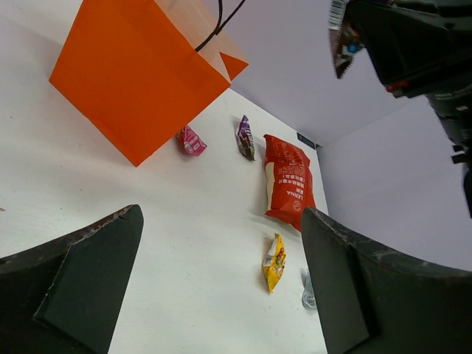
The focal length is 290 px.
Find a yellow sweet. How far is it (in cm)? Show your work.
Location: (274, 262)
Opposite edges: (264, 259), (284, 267)
Size in the image = sqrt((284 - 264)^2 + (267 - 259)^2) = 22 px
Physical size: about 5.0 cm
Depth = focal length * physical size / size in the image = 290 * 5.0 / 22 = 65.9 cm
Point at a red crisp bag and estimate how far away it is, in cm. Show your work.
Location: (287, 180)
Opposite edges: (288, 142), (291, 225)
Size in the image = sqrt((291 - 288)^2 + (225 - 142)^2) = 83 px
Physical size: about 22.8 cm
Depth = focal length * physical size / size in the image = 290 * 22.8 / 83 = 79.7 cm
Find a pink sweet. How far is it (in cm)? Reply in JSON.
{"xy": [192, 141], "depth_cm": 65.3}
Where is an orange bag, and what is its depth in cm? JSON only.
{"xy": [140, 74], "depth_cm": 40.7}
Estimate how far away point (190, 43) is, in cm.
35.2
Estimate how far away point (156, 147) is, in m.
0.489
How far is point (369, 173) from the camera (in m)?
0.968
